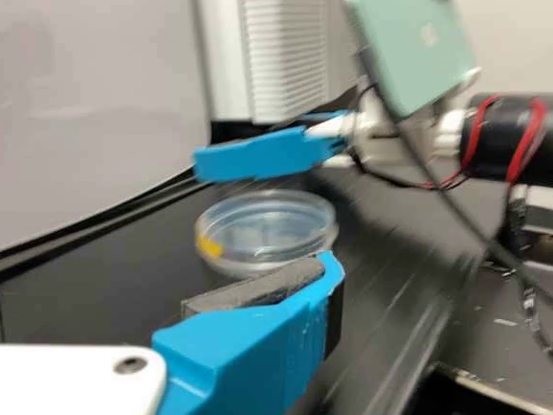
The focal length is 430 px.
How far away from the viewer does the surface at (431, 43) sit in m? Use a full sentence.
From the viewpoint of this photo, the surface at (431, 43) is 0.271 m away.
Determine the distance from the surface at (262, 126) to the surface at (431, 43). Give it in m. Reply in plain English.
Straight-line distance, the surface at (262, 126) to the surface at (431, 43): 0.271 m.
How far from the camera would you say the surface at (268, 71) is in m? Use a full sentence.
Seen from the camera, the surface at (268, 71) lies at a depth of 0.484 m.
